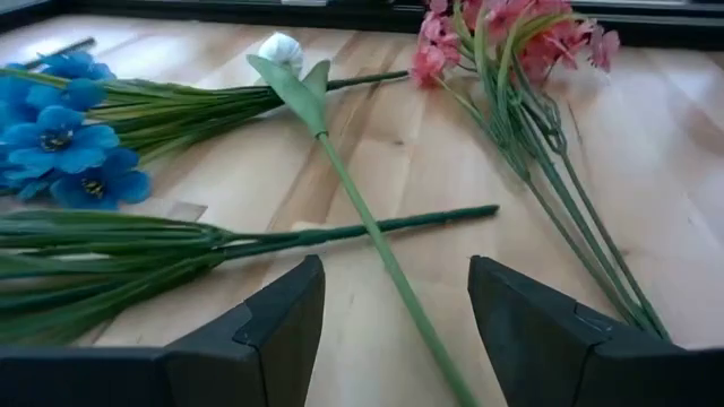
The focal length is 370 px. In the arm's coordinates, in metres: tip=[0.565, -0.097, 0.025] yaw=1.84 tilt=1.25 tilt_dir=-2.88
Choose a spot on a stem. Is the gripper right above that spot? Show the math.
Stem: at (444, 362)
Spot straight below the gripper: (393, 319)
Error right in the picture ≈ 0.014 m
Error up in the picture ≈ -0.015 m
Picture right, in the arm's axes = (cos(yaw), sin(yaw)) = (cos(1.84), sin(1.84)) = (-0.266, 0.964)
Picture up, in the arm's axes = (-sin(yaw), cos(yaw)) = (-0.964, -0.266)
Move = error right × picture right + error up × picture up = 0.014 × (-0.266, 0.964) + (-0.015) × (-0.964, -0.266) = (0.011, 0.017) m
Target = tip + move = (0.565, -0.097) + (0.011, 0.017) = (0.576, -0.080) m
Distance to move = √(0.011² + 0.017²) = 0.02025 m
Lined up (within 0.02 m)? 0.02025 ≥ 0.02, so no
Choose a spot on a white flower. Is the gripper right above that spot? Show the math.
White flower: at (279, 49)
Spot straight below the gripper: (393, 319)
Error right in the picture ≈ -0.071 m
Error up in the picture ≈ 0.193 m
Picture right, in the arm's axes = (cos(yaw), sin(yaw)) = (cos(1.84), sin(1.84)) = (-0.266, 0.964)
Picture up, in the arm's axes = (-sin(yaw), cos(yaw)) = (-0.964, -0.266)
Move = error right × picture right + error up × picture up = -0.071 × (-0.266, 0.964) + 0.193 × (-0.964, -0.266) = (-0.167, -0.120) m
Target = tip + move = (0.565, -0.097) + (-0.167, -0.120) = (0.398, -0.217) m
Distance to move = √((-0.167)² + (-0.120)²) = 0.206 m
Lined up (within 0.02 m)? 0.206 ≥ 0.02, so no
